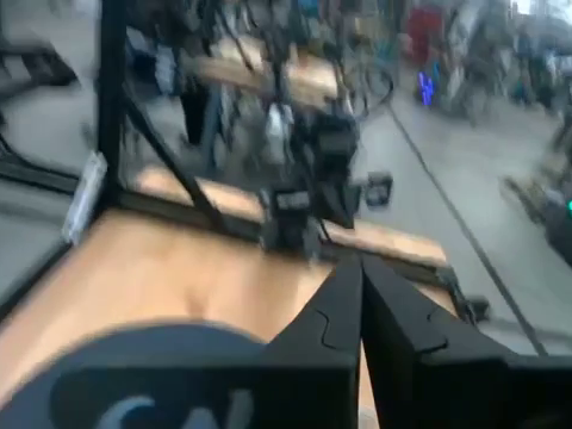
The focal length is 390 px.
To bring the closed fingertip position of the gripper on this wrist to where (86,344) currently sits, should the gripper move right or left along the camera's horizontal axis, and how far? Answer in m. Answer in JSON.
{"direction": "left", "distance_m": 0.266}

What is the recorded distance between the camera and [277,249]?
713 millimetres

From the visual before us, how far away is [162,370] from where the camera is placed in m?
0.035

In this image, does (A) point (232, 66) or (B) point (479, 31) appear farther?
(B) point (479, 31)

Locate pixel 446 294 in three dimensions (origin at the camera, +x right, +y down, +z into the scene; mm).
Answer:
(321, 161, 746)

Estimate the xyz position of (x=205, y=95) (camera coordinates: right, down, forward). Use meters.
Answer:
(-0.357, -0.533, 1.752)

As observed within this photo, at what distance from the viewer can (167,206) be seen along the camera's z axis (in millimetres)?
739

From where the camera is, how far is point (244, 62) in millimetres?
1685

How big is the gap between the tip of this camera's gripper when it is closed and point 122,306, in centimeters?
52.6

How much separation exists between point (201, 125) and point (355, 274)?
190.2cm

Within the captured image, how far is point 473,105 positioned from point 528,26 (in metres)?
0.876

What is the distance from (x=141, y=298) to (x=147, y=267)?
63mm

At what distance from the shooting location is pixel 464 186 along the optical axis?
2833 millimetres

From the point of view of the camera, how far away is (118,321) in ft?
1.766

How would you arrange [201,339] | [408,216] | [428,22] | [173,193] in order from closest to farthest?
[201,339], [173,193], [408,216], [428,22]

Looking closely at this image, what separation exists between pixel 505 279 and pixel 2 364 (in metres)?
2.203

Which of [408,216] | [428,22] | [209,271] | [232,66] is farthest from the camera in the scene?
[428,22]

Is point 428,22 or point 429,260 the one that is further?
point 428,22

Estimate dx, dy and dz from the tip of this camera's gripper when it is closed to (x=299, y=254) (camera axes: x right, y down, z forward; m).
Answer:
(0.008, 0.057, 0.618)

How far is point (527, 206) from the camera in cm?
279.2

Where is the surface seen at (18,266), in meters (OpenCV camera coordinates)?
(-0.405, 0.079, 0.614)

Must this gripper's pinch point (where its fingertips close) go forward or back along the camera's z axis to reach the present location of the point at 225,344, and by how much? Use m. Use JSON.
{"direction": "forward", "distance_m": 0.431}

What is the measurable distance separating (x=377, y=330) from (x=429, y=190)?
2.756m

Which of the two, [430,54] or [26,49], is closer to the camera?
[26,49]

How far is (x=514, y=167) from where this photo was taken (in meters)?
3.388

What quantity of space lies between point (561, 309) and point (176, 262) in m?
2.156

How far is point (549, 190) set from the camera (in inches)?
114.53
